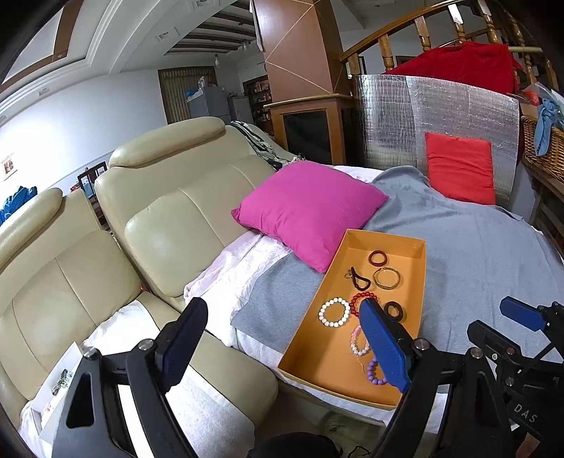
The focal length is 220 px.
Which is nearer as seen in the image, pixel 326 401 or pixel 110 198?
pixel 326 401

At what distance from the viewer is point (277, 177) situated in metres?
0.680

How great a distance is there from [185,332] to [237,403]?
13.19 inches

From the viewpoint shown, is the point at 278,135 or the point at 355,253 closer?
the point at 355,253

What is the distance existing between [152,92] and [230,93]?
79.75 inches

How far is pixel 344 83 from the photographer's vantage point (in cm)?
95.0

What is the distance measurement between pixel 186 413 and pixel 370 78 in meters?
1.499

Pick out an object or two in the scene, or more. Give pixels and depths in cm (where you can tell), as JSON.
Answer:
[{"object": "white box", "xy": [60, 381]}, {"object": "red cushion", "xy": [458, 173], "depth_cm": 75.4}, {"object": "white bead bracelet", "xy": [335, 312]}, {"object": "cream leather sofa", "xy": [169, 208], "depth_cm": 59.9}, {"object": "red bead bracelet", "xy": [355, 299]}, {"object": "orange tray", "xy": [310, 338], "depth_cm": 37.4}]

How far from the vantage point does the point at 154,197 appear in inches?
24.30

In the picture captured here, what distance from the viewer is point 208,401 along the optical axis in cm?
29.3

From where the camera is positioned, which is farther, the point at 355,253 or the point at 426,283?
the point at 355,253

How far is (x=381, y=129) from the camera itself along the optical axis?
1024mm

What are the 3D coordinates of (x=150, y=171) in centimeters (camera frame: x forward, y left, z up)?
(62.3, 45.5, 24.5)

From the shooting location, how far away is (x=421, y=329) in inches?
12.59

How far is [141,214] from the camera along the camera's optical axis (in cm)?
56.6

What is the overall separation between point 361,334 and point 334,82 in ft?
3.706

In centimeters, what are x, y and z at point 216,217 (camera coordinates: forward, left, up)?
(66.5, 20.8, 7.7)

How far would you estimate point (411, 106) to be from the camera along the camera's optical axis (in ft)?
2.768
